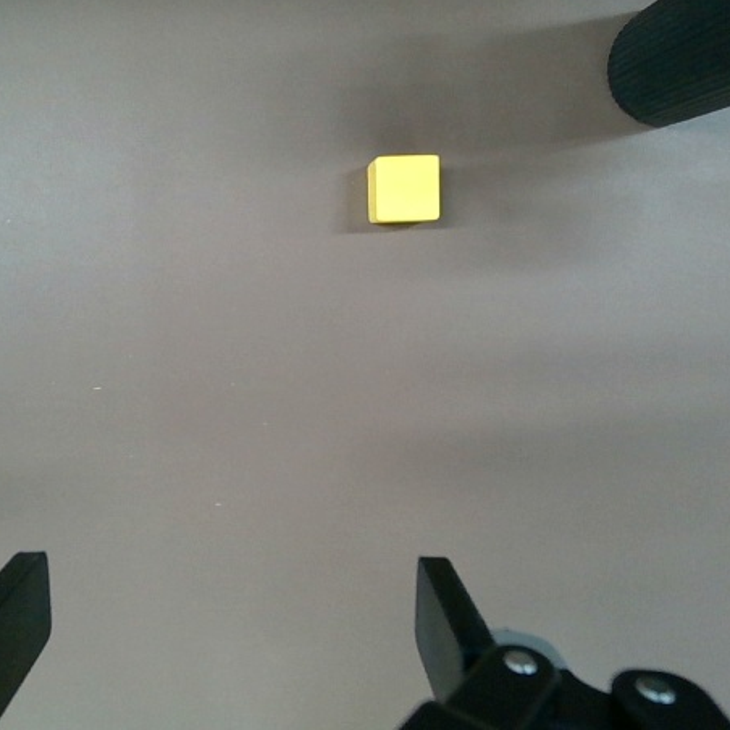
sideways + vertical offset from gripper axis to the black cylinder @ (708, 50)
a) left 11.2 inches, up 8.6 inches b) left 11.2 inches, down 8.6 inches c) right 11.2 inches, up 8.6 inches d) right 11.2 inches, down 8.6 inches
c) right 11.2 inches, up 8.6 inches
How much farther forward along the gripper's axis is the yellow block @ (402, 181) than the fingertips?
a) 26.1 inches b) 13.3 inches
b) 13.3 inches
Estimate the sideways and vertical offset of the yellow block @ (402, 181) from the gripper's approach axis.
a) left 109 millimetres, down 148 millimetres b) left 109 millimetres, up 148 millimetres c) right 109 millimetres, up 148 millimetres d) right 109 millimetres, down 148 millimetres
c) right 109 millimetres, up 148 millimetres
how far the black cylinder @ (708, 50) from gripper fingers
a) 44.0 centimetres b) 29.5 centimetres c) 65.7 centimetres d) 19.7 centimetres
a) 44.0 centimetres
